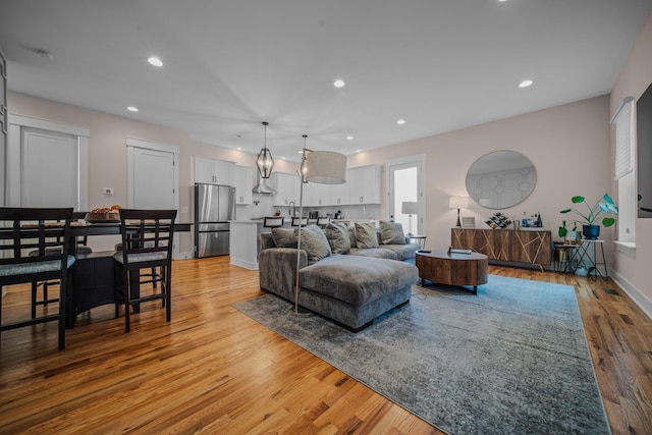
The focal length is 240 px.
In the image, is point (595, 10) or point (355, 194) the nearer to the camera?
point (595, 10)

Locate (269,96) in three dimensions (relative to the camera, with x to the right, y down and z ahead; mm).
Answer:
(-875, -1875, 3777)

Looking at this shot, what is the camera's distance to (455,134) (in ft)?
17.3

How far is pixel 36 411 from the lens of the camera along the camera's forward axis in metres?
1.18

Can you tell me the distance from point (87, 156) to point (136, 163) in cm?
68

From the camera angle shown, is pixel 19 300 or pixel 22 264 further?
pixel 19 300

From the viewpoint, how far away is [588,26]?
2438mm

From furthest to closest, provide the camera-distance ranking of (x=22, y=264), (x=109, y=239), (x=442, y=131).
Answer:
(x=442, y=131) → (x=109, y=239) → (x=22, y=264)

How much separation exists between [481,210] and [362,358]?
14.9ft

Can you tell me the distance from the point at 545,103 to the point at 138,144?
291 inches

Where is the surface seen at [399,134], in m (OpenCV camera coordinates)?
(1.70, -1.90, 5.62)

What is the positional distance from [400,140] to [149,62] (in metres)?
5.00

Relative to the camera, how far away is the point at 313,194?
8.00 metres

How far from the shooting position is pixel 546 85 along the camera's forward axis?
3.50m

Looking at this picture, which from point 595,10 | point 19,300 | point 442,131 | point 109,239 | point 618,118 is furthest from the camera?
point 442,131

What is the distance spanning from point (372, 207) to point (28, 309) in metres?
6.28

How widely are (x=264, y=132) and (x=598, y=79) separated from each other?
18.2 ft

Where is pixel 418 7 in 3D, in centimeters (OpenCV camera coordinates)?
(83, -189, 220)

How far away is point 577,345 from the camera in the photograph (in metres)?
1.76

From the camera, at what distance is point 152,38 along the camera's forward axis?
2.57 meters

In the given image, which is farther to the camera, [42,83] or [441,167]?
[441,167]

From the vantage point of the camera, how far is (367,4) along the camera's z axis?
217cm

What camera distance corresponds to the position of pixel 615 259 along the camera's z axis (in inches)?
143
